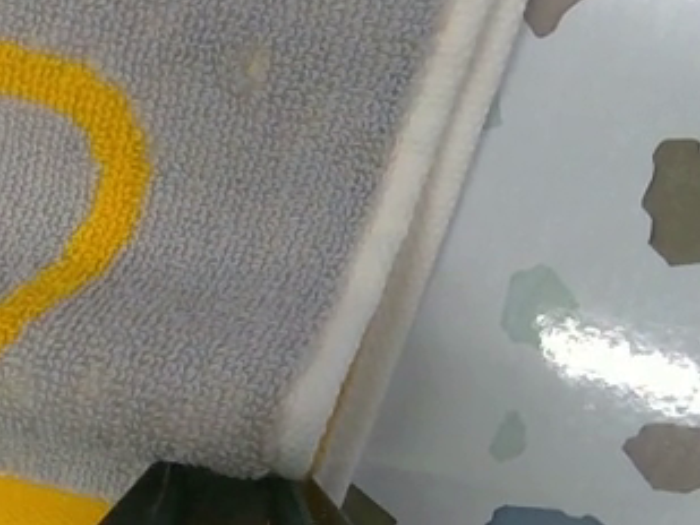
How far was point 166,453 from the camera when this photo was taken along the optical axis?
0.140 metres

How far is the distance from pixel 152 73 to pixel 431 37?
39 mm

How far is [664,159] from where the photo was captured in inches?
5.13

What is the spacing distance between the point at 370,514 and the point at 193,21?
83 millimetres

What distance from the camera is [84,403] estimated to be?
0.452ft

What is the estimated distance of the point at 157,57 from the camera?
0.423 feet

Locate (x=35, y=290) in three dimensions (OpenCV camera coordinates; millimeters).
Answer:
(-50, 4, 137)

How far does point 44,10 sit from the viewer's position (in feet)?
0.419

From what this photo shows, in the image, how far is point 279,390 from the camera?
13.7 centimetres

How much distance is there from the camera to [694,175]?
0.131 m

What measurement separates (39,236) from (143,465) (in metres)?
0.041

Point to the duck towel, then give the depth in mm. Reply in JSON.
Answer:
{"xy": [60, 69], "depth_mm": 130}

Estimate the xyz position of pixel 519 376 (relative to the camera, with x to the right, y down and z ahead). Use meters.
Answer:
(0.026, 0.018, 0.140)

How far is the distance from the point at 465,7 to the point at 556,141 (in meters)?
0.022

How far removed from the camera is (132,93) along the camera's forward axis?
0.131 meters
